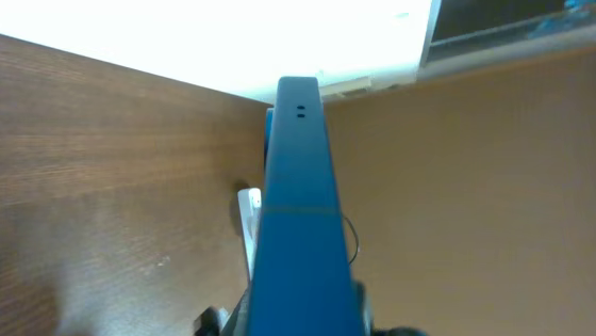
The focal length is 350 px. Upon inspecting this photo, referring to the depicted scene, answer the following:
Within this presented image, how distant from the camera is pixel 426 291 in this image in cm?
93.8

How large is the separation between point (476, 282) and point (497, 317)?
100 millimetres

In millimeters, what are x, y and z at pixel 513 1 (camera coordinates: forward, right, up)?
(647, 400, 308)

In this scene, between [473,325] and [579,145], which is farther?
[473,325]

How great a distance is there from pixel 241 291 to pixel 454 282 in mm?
598

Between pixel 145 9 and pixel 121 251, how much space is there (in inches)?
10.06

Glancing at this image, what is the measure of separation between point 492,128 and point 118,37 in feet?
2.765

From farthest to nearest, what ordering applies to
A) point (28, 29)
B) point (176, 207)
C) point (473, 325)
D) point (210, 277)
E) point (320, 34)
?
point (473, 325) → point (210, 277) → point (176, 207) → point (320, 34) → point (28, 29)

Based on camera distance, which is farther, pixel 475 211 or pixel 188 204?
pixel 475 211

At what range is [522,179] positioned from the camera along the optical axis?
0.847 m

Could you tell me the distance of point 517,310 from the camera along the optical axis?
865mm

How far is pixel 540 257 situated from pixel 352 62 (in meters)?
0.675

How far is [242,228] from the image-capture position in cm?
65.6

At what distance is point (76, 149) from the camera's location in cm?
34.8

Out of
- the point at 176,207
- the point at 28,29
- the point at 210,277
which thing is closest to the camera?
the point at 28,29

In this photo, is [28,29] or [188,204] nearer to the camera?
[28,29]

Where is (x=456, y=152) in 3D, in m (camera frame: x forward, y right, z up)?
(0.895, 0.406, 0.041)

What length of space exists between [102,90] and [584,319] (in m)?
1.091

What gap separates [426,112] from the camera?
36.05 inches

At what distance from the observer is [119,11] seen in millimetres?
297

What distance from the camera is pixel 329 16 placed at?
1.293ft

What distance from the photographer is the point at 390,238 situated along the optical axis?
963 mm

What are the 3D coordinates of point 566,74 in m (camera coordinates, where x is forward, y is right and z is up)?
(0.806, 0.620, 0.216)
